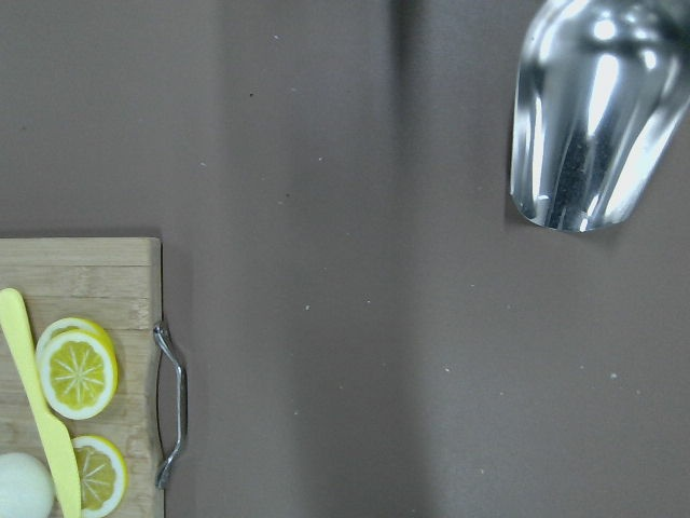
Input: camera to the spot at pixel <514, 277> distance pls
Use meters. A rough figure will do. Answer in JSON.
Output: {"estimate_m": 0.32}
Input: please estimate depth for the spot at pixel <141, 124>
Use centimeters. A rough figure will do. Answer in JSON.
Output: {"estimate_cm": 37}
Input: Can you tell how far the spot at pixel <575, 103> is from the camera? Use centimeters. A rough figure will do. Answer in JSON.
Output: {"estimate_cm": 29}
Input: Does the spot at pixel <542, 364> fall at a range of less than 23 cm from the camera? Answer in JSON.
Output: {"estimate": false}
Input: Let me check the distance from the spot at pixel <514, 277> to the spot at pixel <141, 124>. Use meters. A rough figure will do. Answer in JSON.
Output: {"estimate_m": 0.29}
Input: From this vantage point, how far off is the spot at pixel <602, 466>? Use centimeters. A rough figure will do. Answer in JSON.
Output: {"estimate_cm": 32}
